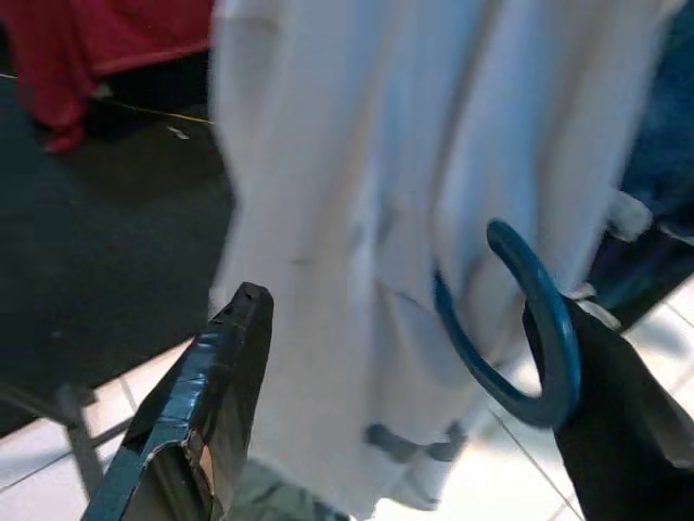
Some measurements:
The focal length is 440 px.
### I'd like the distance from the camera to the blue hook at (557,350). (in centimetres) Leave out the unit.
7.7

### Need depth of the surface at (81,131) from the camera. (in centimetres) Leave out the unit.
105.0

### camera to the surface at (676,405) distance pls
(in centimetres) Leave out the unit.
6.7

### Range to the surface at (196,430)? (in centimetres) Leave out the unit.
6.2

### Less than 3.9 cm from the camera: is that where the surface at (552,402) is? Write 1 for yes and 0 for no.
0

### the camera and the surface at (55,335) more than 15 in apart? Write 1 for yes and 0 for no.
1

